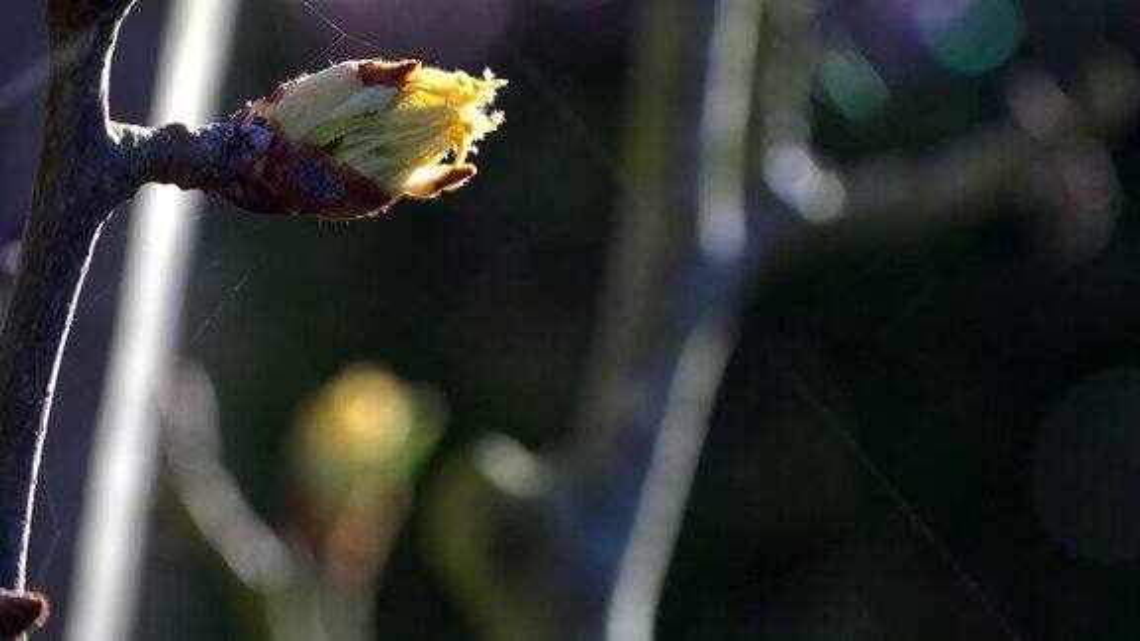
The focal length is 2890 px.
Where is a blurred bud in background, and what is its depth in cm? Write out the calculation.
Pixel: (361, 467)
Edge pixels: (333, 580), (382, 370)
Apparent size = √((382 − 333)² + (580 − 370)²) = 216 px
Real size ≈ 2.2 cm
Depth = focal length × real size ÷ apparent size = 2890 × 2.2 ÷ 216 = 29.4 cm
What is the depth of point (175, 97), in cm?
24.3
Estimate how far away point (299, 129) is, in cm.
17.5
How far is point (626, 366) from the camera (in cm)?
30.3
